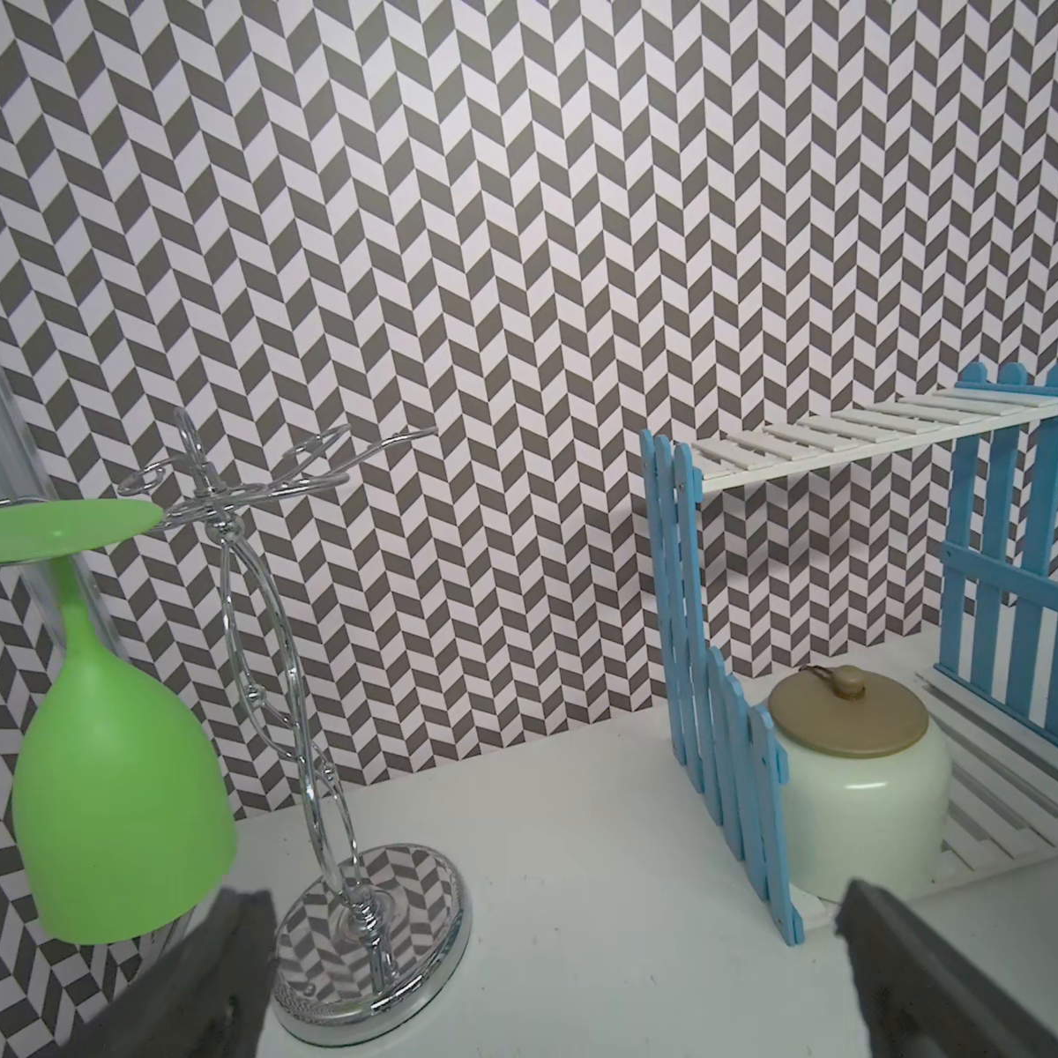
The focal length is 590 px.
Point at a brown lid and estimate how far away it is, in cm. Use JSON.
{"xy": [843, 711], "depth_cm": 39.6}
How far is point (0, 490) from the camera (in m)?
0.48
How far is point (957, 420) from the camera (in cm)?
43.0
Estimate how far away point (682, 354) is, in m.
0.57
